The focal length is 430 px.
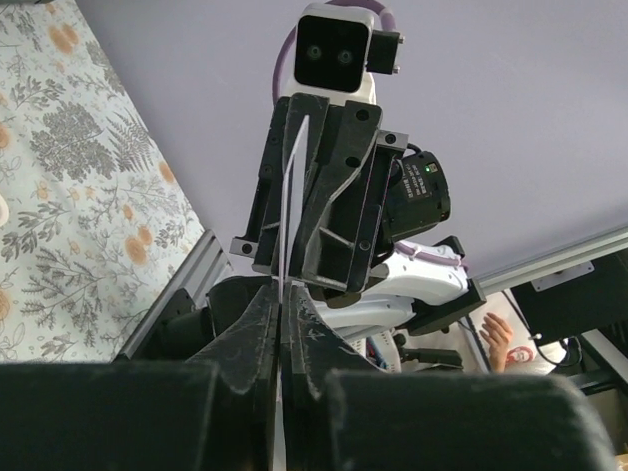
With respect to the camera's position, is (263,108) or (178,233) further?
(263,108)

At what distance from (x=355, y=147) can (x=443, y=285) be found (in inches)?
12.14

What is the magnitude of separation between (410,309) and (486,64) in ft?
1.333

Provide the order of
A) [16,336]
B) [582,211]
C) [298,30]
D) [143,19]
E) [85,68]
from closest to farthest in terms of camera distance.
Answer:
1. [298,30]
2. [16,336]
3. [85,68]
4. [143,19]
5. [582,211]

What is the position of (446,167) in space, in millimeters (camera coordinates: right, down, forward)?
(221, -114, 737)

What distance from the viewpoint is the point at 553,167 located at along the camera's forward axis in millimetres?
735

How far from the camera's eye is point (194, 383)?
35 mm

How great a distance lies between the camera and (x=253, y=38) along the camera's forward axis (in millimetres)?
685

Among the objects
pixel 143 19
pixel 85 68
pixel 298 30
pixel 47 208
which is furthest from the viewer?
pixel 143 19

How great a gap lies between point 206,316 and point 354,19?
359mm

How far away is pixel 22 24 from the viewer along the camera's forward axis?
493 mm

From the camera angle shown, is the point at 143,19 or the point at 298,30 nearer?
the point at 298,30

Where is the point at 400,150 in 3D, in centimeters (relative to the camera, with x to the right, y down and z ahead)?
(4.9, -4.9, 25.0)

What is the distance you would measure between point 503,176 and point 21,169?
27.35 inches

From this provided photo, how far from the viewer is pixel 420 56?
2.215ft

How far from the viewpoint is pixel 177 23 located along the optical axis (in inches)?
26.53

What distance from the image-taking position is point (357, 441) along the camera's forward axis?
0.031m

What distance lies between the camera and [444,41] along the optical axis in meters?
0.667

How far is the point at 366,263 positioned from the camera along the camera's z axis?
0.234 m

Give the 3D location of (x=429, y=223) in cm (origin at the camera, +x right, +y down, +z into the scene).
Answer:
(8.6, -0.9, 32.8)

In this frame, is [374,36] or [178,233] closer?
[374,36]

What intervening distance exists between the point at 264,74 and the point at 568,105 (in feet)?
1.594

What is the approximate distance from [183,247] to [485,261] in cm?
53.5
